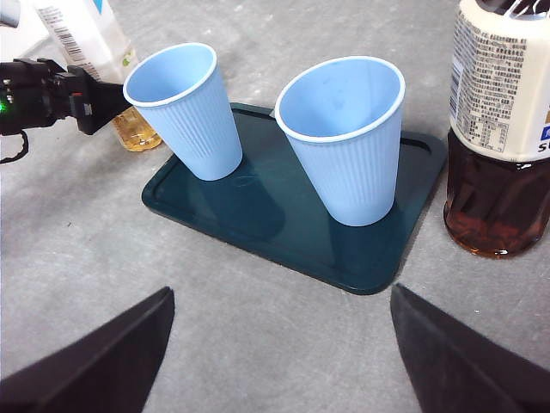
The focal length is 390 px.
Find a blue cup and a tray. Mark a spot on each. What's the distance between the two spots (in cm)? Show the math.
Blue cup: pixel (190, 73), depth ≈ 35.3 cm
Tray: pixel (266, 210), depth ≈ 34.6 cm
Offset in the image plane ≈ 14.2 cm
Depth offset = 35.3 - 34.6 = 0.7 cm
Total distance = √(offset in the image plane² + depth offset²) = √(14.2² + 0.7²) = 14.2 cm
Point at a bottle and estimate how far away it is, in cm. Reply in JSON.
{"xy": [497, 206], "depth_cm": 23.0}
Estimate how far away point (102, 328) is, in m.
0.094
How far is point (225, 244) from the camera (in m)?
0.340
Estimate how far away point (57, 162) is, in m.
0.492
